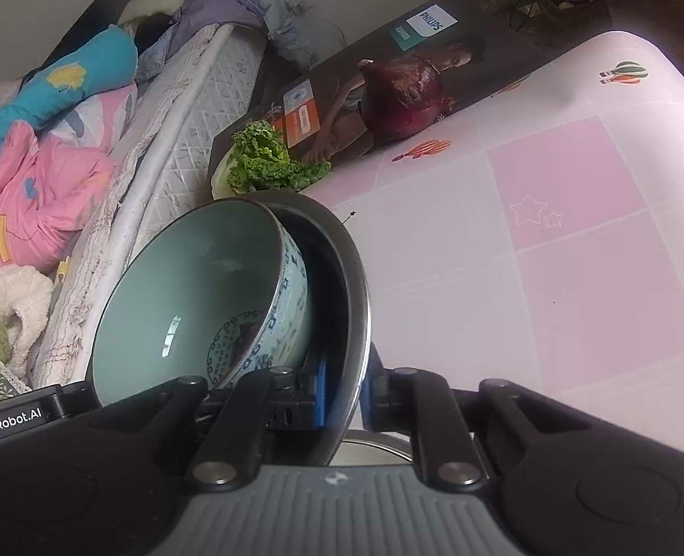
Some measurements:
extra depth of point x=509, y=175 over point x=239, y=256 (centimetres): 11
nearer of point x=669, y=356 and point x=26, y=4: point x=669, y=356
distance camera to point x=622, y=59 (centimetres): 28
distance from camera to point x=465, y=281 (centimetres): 27
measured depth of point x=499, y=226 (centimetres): 27
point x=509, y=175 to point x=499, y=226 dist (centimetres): 5
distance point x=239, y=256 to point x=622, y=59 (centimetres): 37
